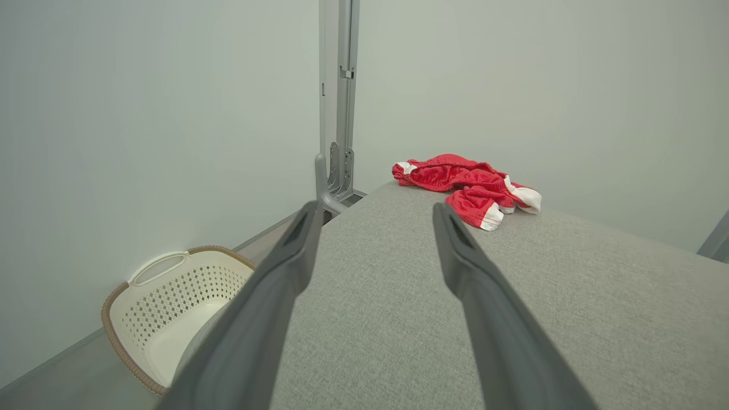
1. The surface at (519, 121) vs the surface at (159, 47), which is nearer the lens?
Of the surface at (519, 121) and the surface at (159, 47), nearest the camera position is the surface at (159, 47).
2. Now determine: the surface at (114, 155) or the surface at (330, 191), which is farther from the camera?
From the camera's viewpoint, the farther of the surface at (114, 155) and the surface at (330, 191) is the surface at (330, 191).
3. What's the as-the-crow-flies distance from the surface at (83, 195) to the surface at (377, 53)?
The 3D distance between the surface at (83, 195) and the surface at (377, 53) comes to 752 mm.
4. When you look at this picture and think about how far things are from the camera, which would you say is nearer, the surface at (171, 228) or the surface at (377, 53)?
Comparing the surface at (171, 228) and the surface at (377, 53), the smaller distance from the camera belongs to the surface at (171, 228).
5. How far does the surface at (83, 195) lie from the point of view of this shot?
The camera sees the surface at (83, 195) at a depth of 434 mm.
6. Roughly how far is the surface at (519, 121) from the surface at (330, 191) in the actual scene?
Measured point to point, the surface at (519, 121) and the surface at (330, 191) are 667 mm apart.
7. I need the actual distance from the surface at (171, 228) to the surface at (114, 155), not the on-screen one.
Taking depth into account, the surface at (171, 228) and the surface at (114, 155) are 187 mm apart.
